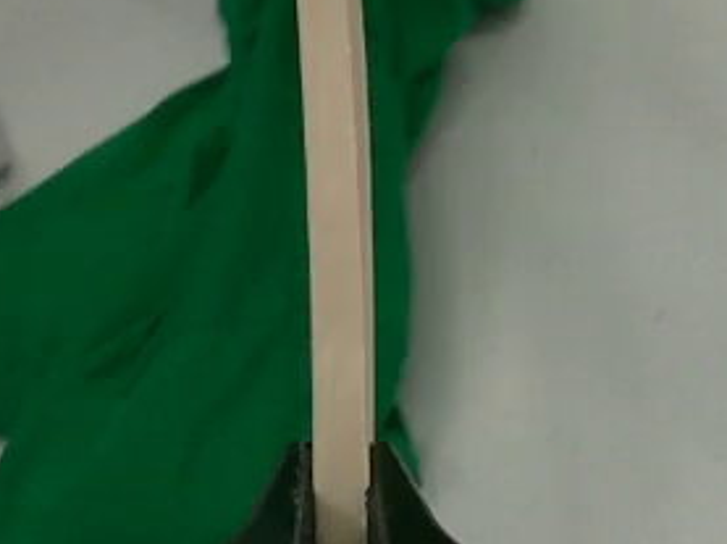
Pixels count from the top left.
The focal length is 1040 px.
which is deeper the spot at pixel x=652, y=17 or the spot at pixel x=607, y=419
A. the spot at pixel x=652, y=17
B. the spot at pixel x=607, y=419
A.

How far does the spot at pixel x=665, y=503 lie from the point of view of this shot?
A. 0.06 m
B. 0.21 m
C. 0.40 m
D. 0.11 m
C.

Which lies at the greater depth: the spot at pixel x=326, y=282 or the spot at pixel x=276, y=80?
A. the spot at pixel x=326, y=282
B. the spot at pixel x=276, y=80
B.

The spot at pixel x=276, y=80 to the spot at pixel x=607, y=419, how far?
A. 0.21 m
B. 0.10 m
C. 0.46 m
A.

The spot at pixel x=224, y=442 is how far from the camera?
A. 0.27 m
B. 0.45 m
B.

